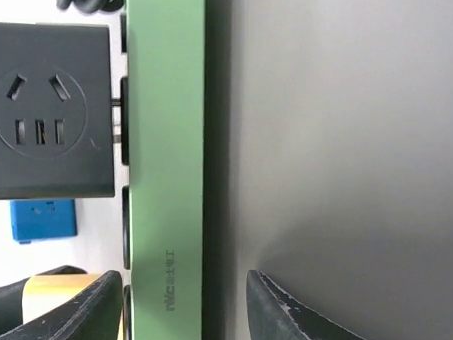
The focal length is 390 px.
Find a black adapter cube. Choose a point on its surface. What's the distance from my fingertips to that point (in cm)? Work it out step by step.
Where the fingertips would meet: at (184, 278), depth ≈ 14.9 cm
Black adapter cube: at (21, 91), depth ≈ 12.2 cm
Ahead = object depth - fingertip depth = 12.2 - 14.9 = -2.7 cm
Right of the fingertips ≈ -5.0 cm
Down from the fingertips ≈ -6.2 cm
Straight-line distance = √(ahead² + right² + down²) = √((-2.7)² + (-5.0)² + (-6.2)²) = 8.4 cm
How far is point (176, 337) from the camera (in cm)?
15.6
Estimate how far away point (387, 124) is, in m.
0.100
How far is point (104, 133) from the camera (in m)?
0.129
